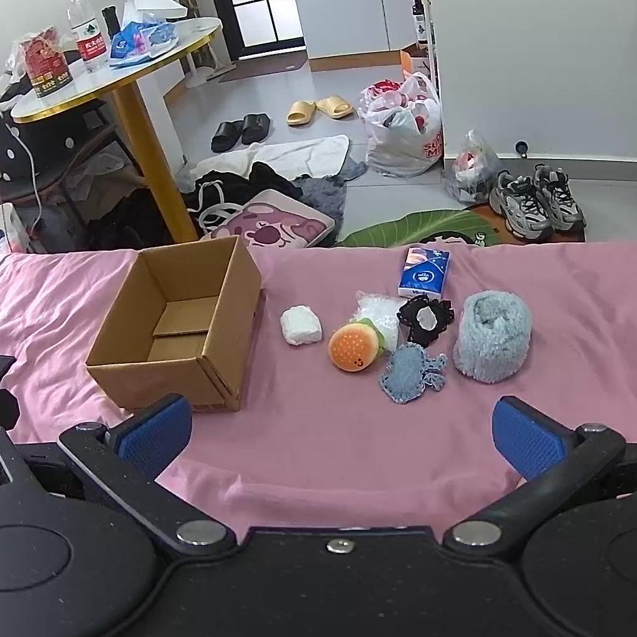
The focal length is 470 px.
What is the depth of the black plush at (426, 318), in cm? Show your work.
True size ≈ 4.9 cm
Endpoints: (409, 301), (441, 333)
Apparent size = √((441 - 409)² + (333 - 301)²) = 45 px
Distance = focal length × true size / apparent size = 470 × 4.9 / 45 = 51.2 cm
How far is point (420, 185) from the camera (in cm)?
145.9
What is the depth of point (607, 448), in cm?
7.7
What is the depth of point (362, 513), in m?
0.36
